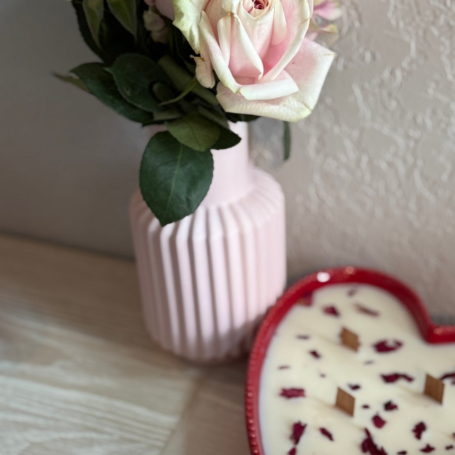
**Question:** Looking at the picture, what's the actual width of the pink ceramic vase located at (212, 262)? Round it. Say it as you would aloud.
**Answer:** ten centimetres

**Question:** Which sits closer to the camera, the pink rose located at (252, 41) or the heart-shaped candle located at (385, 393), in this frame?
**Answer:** the pink rose

